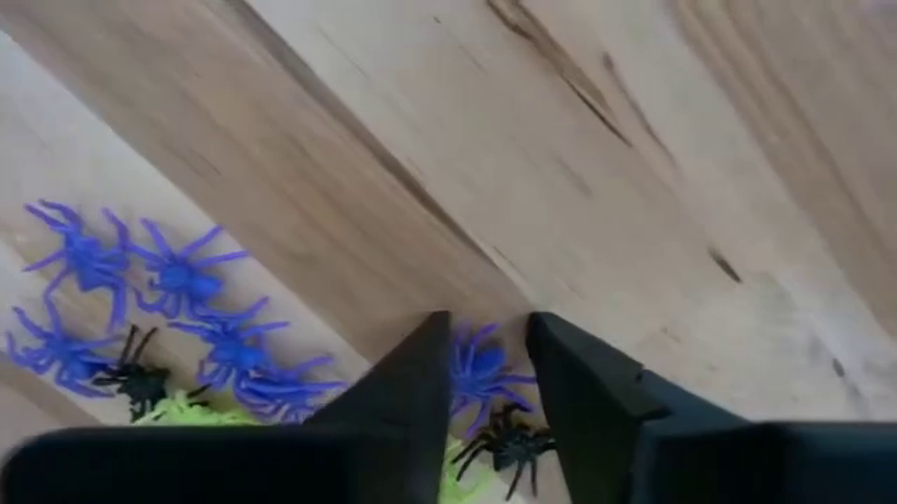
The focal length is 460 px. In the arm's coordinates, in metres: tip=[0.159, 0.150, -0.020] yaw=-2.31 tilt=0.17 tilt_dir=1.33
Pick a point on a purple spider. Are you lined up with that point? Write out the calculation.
Purple spider: pixel (481, 368)
Where the gripper would land: (501, 328)
Gap right in the image ≈ -0.005 m
Gap up in the image ≈ -0.010 m
Image right, in the arm's axes = (cos(yaw), sin(yaw)) = (cos(-2.31), sin(-2.31)) = (-0.674, -0.739)
Image up, in the arm's axes = (-sin(yaw), cos(yaw)) = (0.739, -0.674)
Move = gap right * image right + gap up * image up = -0.005 * (-0.674, -0.739) + (-0.010) * (0.739, -0.674) = (-0.004, 0.010) m
New position = tip + move = (0.159, 0.150) + (-0.004, 0.010) = (0.155, 0.160) m
Distance to move = sqrt((-0.004)^2 + 0.010^2) = 0.011 m
Lined up (within 0.02 m)? 0.011 < 0.02, so yes
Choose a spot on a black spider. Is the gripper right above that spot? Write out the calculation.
Black spider: pixel (506, 445)
Where the gripper would land: (501, 328)
Gap right in the image ≈ 0.003 m
Gap up in the image ≈ -0.033 m
Image right, in the arm's axes = (cos(yaw), sin(yaw)) = (cos(-2.31), sin(-2.31)) = (-0.674, -0.739)
Image up, in the arm's axes = (-sin(yaw), cos(yaw)) = (0.739, -0.674)
Move = gap right * image right + gap up * image up = 0.003 * (-0.674, -0.739) + (-0.033) * (0.739, -0.674) = (-0.026, 0.020) m
New position = tip + move = (0.159, 0.150) + (-0.026, 0.020) = (0.133, 0.170) m
Distance to move = sqrt((-0.026)^2 + 0.020^2) = 0.033 m
Lined up (within 0.02 m)? 0.033 >= 0.02, so no
